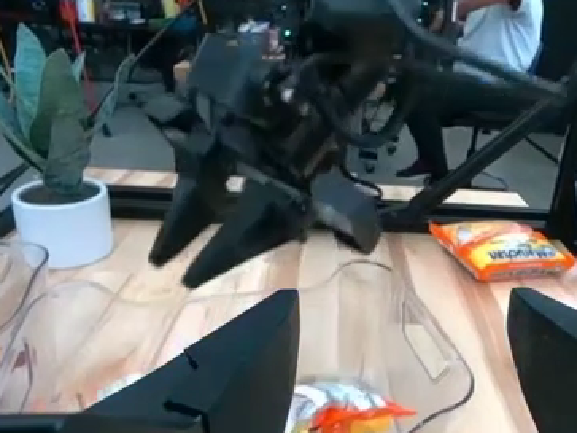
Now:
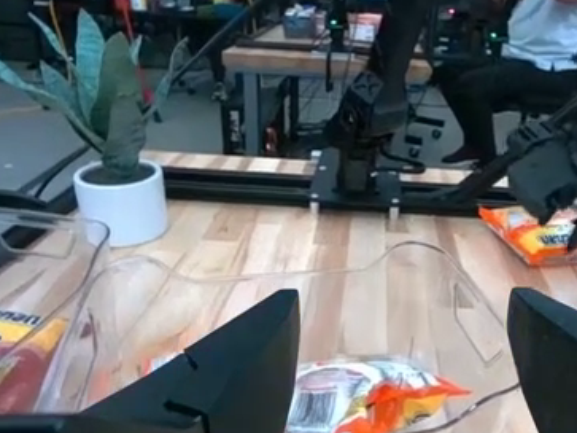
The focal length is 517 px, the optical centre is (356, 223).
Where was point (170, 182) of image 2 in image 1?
[117, 201]
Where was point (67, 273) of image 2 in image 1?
[1, 299]
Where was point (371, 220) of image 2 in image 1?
[323, 237]
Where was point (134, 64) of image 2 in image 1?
[77, 81]
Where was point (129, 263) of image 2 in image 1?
[69, 287]
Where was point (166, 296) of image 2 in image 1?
[109, 321]
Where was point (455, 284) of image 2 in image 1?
[403, 301]
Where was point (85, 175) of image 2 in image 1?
[23, 195]
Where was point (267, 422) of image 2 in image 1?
on the gripper
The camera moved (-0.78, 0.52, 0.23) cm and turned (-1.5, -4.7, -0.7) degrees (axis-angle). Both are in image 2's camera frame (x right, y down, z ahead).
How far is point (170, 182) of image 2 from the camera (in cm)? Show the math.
Match in image 1: (117, 201)
Lens distortion: small
Without the rotation = (117, 201) rotated by (1.5, 4.7, 0.7) degrees = (167, 186)
Parallax in y = 186 - 182 = 4 px, too small to triangulate
Depth ≈ 72.9 cm
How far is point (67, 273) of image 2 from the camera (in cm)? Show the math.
Match in image 1: (1, 299)
Lens distortion: small
Without the rotation = (1, 299) rotated by (1.5, 4.7, 0.7) degrees = (60, 278)
Parallax in x = 60 - 67 = -7 px, too small to triangulate
Depth ≈ 53.7 cm
